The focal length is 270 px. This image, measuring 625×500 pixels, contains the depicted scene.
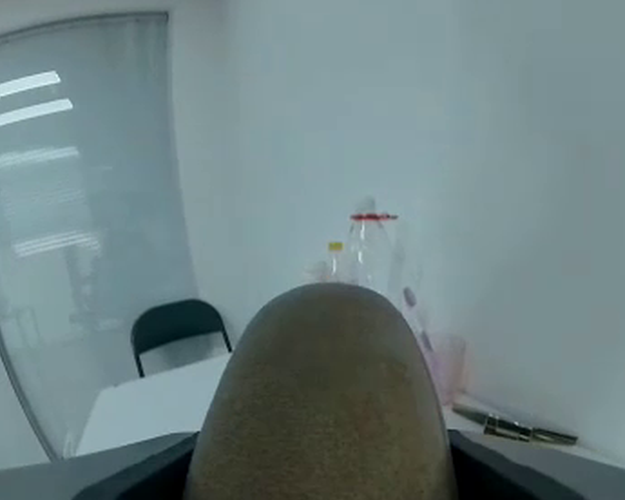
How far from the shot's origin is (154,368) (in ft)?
4.07

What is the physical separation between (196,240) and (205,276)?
0.648 feet

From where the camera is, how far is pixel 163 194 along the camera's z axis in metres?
1.35

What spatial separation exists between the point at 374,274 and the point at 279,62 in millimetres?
686

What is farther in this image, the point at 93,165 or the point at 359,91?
the point at 93,165

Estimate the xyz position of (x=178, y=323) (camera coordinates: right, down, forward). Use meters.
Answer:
(-0.669, 0.345, 1.253)

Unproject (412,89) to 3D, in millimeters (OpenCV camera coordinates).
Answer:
(143, -244, 378)

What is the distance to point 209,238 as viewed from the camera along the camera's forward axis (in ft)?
4.50

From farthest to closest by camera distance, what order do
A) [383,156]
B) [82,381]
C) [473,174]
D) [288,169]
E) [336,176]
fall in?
[82,381], [288,169], [336,176], [383,156], [473,174]

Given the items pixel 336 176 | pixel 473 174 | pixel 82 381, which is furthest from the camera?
pixel 82 381

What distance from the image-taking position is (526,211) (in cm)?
26.2

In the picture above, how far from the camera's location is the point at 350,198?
0.54 meters

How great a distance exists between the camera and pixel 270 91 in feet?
2.62

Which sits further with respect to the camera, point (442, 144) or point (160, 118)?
point (160, 118)

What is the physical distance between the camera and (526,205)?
261 mm

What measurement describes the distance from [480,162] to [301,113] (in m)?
0.48

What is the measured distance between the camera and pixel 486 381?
314 mm

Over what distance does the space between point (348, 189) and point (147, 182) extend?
1.21 meters

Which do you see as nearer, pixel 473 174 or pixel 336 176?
pixel 473 174

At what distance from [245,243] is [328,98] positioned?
2.223ft

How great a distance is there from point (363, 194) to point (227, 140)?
0.86 metres

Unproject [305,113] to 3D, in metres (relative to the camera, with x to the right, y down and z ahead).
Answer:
(-0.020, -0.332, 0.650)

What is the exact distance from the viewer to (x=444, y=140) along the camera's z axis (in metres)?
0.34
